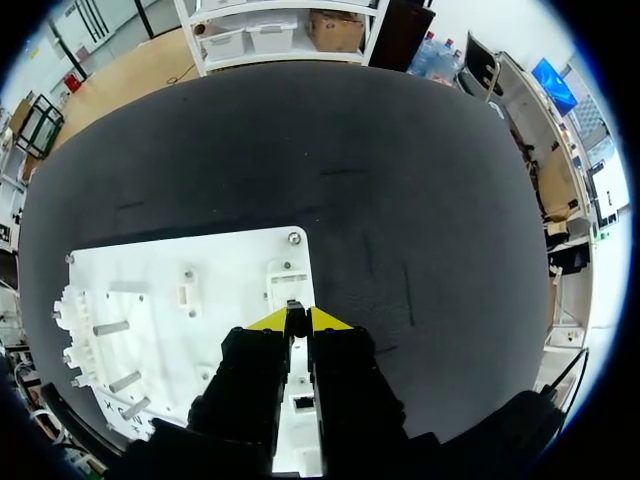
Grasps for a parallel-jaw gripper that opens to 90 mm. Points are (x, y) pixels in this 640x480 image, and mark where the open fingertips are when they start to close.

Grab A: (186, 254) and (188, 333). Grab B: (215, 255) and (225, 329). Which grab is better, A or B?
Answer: A

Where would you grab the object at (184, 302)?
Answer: [[172, 294], [207, 295]]

